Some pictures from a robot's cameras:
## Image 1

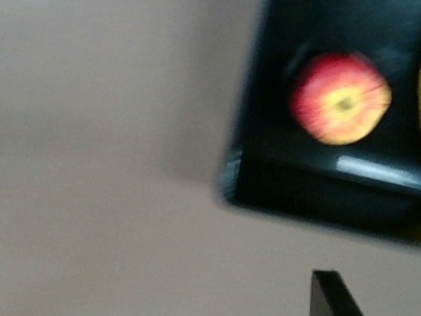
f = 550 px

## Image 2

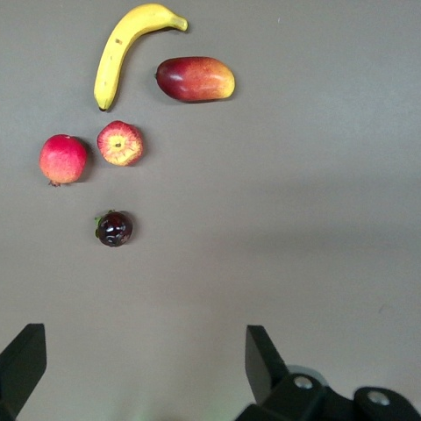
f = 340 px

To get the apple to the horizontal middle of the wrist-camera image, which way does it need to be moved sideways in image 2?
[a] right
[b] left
[a] right
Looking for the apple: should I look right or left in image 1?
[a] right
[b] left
[a] right
